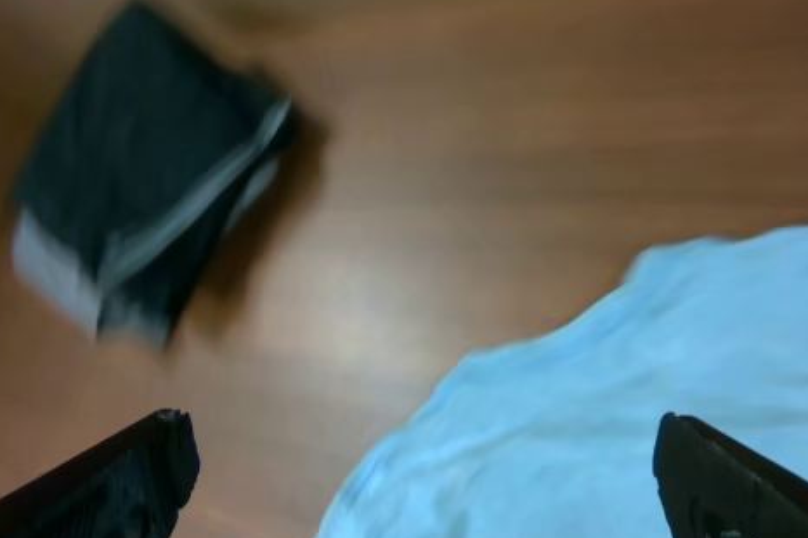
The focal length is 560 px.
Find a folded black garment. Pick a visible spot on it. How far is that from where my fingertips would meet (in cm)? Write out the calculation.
Where the fingertips would meet: at (423, 439), depth ~ 9.5 cm
Folded black garment: at (151, 183), depth ~ 51.5 cm
Ahead = object depth - fingertip depth = 51.5 - 9.5 = 42.0 cm
Right of the fingertips ~ -25.1 cm
Down from the fingertips ~ -8.0 cm
Distance = sqrt(ahead**2 + right**2 + down**2) = sqrt(42.0**2 + (-25.1)**2 + (-8.0)**2) = 49.6 cm
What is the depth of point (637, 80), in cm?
45.5
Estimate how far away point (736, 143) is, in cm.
40.1
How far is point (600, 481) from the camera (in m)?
0.351
